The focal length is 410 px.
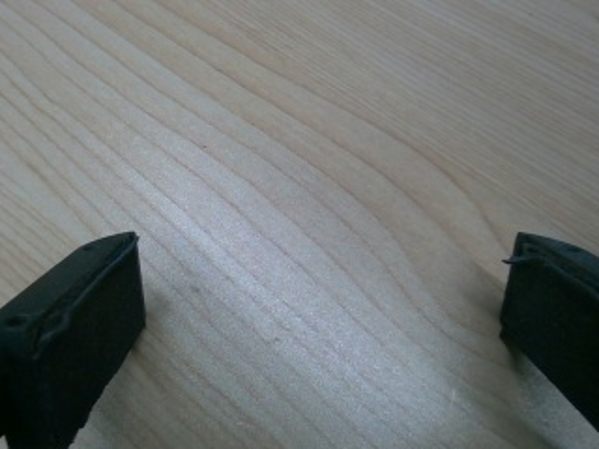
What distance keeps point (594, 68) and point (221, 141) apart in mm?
129

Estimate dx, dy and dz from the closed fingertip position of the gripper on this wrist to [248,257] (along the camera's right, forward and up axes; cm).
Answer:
(-1.9, -0.5, -0.2)

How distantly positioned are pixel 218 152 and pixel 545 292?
0.299 feet

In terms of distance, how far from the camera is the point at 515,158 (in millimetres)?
123

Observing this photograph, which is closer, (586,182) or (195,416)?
(195,416)

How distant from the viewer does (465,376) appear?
0.095 meters

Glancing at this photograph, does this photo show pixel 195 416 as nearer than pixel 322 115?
Yes

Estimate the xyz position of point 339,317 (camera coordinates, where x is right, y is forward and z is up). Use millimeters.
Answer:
(10, 100, -23)

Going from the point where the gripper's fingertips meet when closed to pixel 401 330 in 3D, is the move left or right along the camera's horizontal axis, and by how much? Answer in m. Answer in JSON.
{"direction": "right", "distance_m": 0.019}

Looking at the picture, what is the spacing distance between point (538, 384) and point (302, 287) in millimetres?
59

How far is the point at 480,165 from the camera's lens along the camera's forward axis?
121 mm

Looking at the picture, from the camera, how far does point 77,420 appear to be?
0.064 metres

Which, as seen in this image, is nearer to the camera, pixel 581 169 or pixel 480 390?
pixel 480 390

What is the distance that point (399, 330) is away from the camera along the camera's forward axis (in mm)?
99

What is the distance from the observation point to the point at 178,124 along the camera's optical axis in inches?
5.03

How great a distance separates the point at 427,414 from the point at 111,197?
0.100 meters

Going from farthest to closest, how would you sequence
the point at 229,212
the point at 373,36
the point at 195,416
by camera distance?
the point at 373,36
the point at 229,212
the point at 195,416

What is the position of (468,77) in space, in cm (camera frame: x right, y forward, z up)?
(5.7, 13.8, 5.0)

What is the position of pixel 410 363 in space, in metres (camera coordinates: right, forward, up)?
(0.026, 0.096, -0.033)

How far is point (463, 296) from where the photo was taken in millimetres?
103

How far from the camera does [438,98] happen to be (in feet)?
0.439

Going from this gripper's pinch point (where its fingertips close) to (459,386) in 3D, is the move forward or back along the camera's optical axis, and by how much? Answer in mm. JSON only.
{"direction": "back", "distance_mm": 19}

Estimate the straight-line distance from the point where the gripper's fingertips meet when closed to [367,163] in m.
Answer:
0.030

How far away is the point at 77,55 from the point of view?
0.464ft

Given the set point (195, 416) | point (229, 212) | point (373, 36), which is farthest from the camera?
point (373, 36)

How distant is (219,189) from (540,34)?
12.9 centimetres
